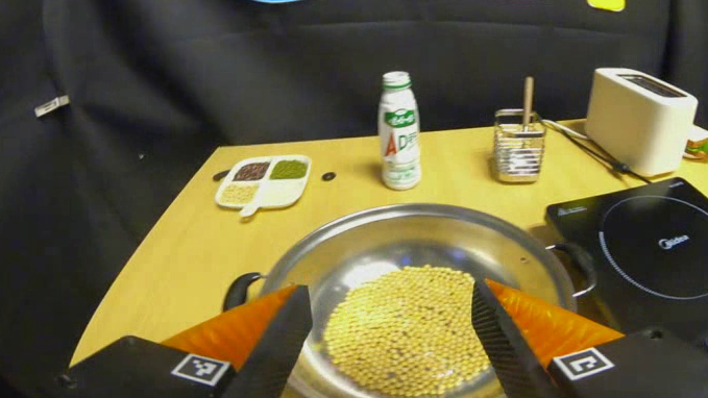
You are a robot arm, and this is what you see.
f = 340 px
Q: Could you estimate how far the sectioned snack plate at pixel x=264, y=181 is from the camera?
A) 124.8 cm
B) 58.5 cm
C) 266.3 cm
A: B)
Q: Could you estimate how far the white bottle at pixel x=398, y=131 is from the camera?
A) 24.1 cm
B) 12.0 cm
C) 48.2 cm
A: C)
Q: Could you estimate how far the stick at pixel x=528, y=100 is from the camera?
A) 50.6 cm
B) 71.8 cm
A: A)
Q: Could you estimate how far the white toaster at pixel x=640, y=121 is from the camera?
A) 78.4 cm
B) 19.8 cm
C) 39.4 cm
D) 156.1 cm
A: C)
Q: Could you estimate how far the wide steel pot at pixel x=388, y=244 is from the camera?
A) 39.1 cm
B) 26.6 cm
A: A)
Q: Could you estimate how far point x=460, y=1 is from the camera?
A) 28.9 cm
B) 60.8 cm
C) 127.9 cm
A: B)
